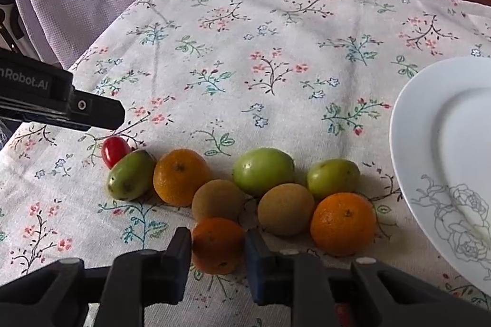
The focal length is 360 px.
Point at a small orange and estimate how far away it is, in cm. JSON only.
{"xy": [343, 223], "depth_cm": 16.0}
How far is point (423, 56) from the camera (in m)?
0.256
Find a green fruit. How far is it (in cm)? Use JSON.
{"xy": [261, 169], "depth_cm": 19.5}
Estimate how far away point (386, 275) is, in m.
0.080
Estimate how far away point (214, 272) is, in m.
0.151
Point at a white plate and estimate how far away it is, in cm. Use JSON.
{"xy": [464, 122], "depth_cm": 20.2}
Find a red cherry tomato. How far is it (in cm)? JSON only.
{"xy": [116, 148], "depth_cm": 23.3}
